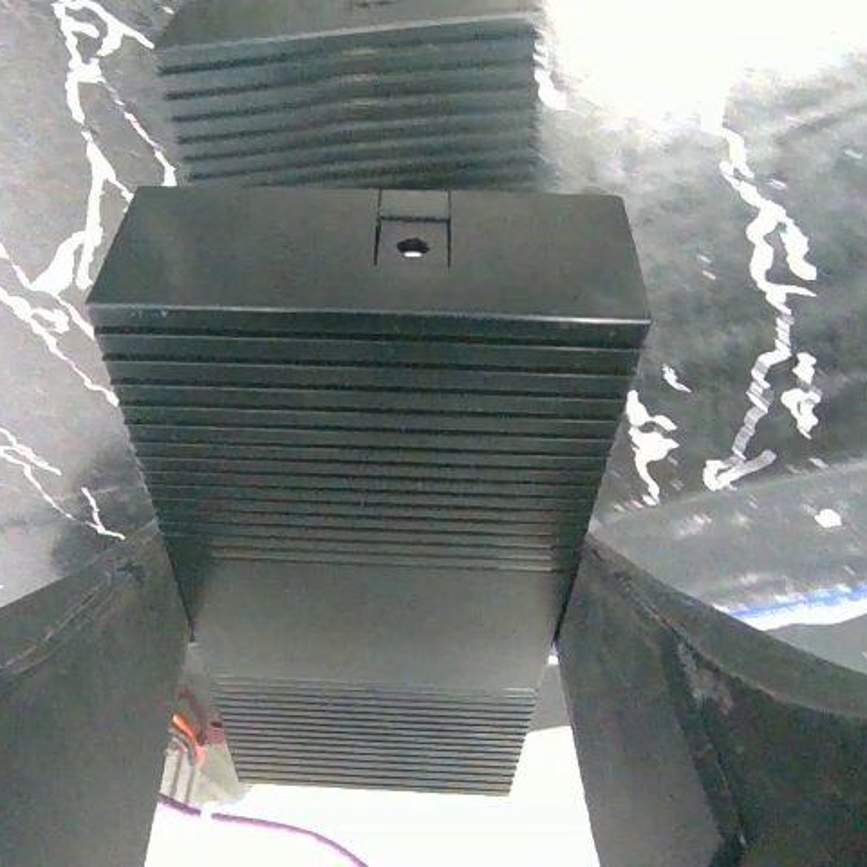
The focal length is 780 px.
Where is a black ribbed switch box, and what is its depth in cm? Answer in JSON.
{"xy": [363, 416], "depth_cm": 9.9}
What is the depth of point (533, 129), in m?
0.14
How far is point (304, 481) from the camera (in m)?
0.11
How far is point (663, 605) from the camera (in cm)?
9.8
